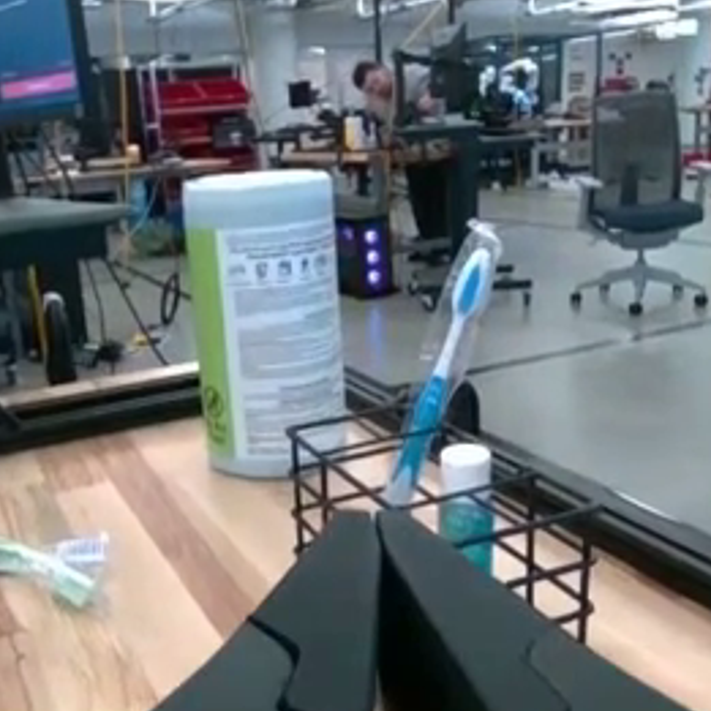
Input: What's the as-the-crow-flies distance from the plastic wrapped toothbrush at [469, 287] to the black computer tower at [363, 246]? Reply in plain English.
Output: Around 4505 mm.
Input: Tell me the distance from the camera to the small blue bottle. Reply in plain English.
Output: Roughly 399 mm.
